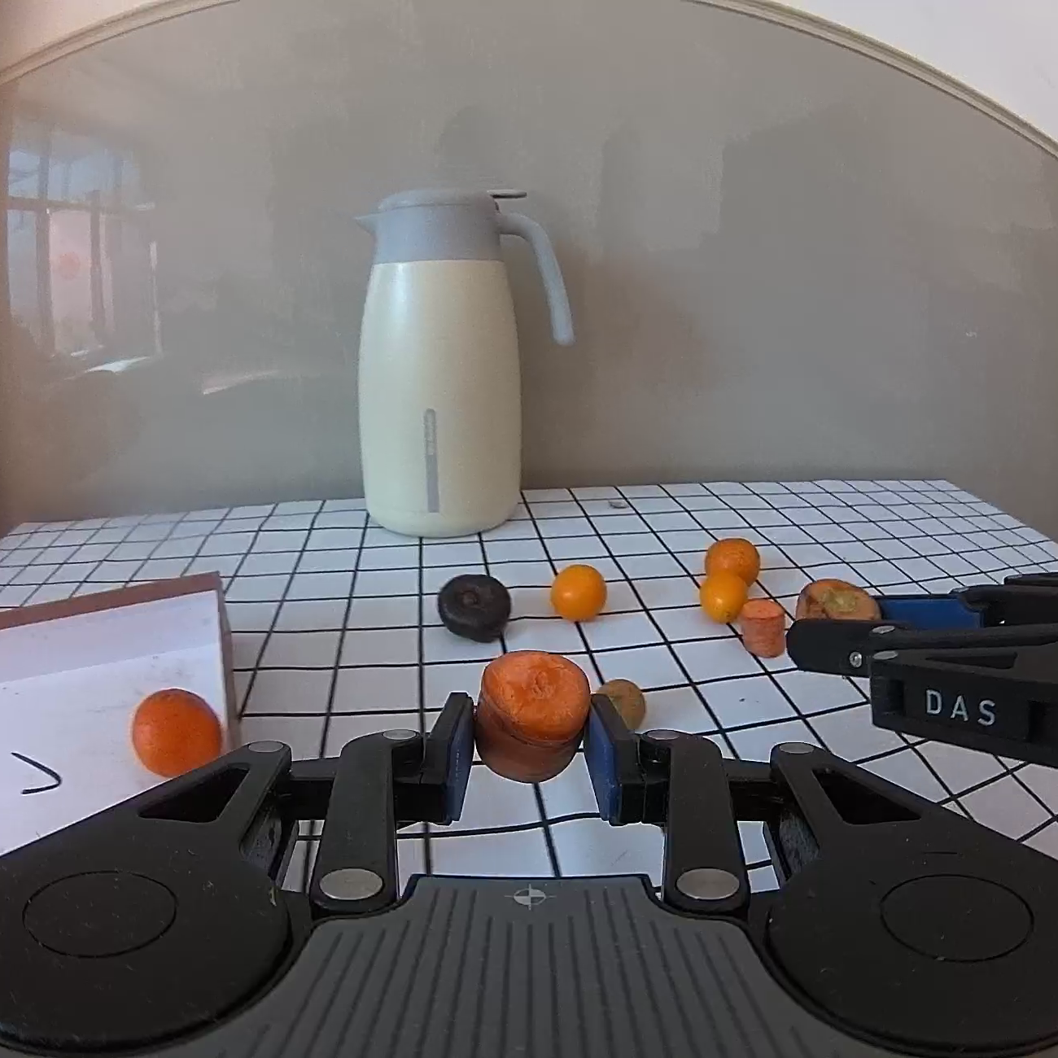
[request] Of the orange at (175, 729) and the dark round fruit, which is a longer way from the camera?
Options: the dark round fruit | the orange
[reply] the dark round fruit
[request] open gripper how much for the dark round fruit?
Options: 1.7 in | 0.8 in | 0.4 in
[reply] 1.7 in
